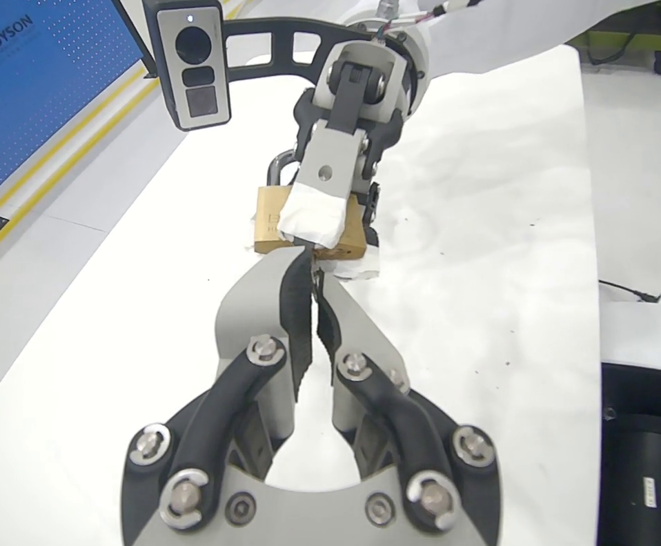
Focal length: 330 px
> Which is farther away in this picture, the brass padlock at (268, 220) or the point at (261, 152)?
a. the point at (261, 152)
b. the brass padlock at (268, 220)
a. the point at (261, 152)
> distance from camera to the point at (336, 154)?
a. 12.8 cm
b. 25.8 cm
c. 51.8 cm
a. 12.8 cm
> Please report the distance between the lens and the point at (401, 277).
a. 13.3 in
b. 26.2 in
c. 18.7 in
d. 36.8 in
a. 13.3 in
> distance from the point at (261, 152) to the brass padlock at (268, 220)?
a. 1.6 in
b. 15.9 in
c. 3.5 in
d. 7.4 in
b. 15.9 in
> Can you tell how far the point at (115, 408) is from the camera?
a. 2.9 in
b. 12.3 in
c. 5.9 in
b. 12.3 in
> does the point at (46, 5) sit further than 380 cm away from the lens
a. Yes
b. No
b. No
